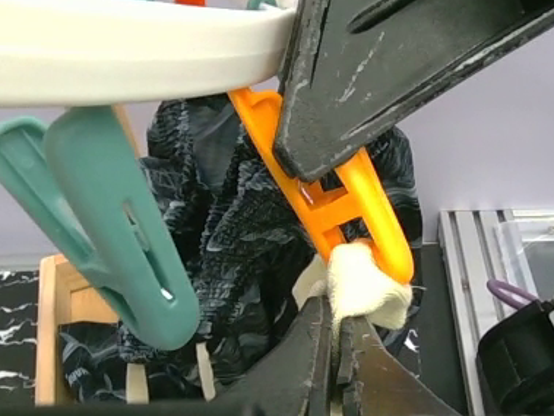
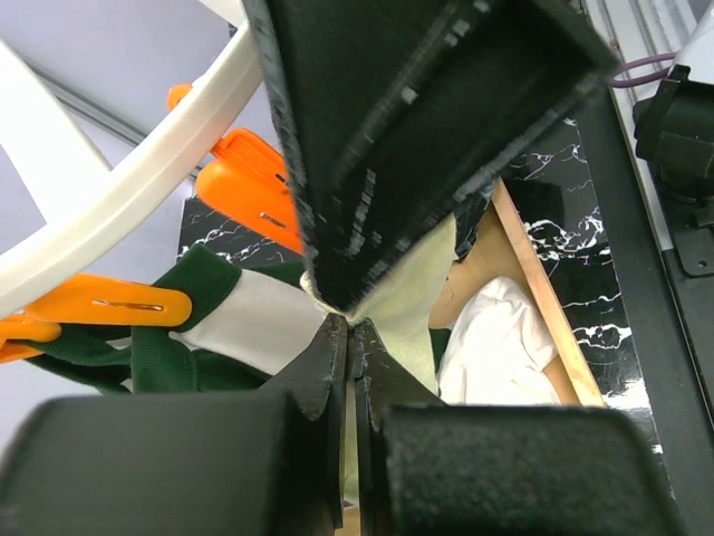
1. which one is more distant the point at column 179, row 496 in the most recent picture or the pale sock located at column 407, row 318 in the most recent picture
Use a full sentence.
Between the point at column 179, row 496 in the most recent picture and the pale sock located at column 407, row 318 in the most recent picture, the object deeper in the scene is the pale sock located at column 407, row 318 in the most recent picture.
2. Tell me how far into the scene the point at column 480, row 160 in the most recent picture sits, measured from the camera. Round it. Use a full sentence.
From the lens, the point at column 480, row 160 in the most recent picture is about 9 centimeters away.
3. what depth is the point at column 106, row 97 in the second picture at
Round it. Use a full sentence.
The distance from the camera to the point at column 106, row 97 in the second picture is 71 centimeters.
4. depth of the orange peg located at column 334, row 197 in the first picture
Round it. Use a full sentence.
From where the picture was taken, the orange peg located at column 334, row 197 in the first picture is about 14 centimeters away.
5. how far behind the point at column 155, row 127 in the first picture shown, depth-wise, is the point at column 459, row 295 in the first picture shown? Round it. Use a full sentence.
Taking the point at column 155, row 127 in the first picture shown as the reference, the point at column 459, row 295 in the first picture shown is farther away by 24 centimeters.
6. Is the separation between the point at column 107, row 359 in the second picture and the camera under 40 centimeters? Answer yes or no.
yes
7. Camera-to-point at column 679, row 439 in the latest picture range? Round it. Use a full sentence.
The z-distance from the camera to the point at column 679, row 439 in the latest picture is 38 centimeters.
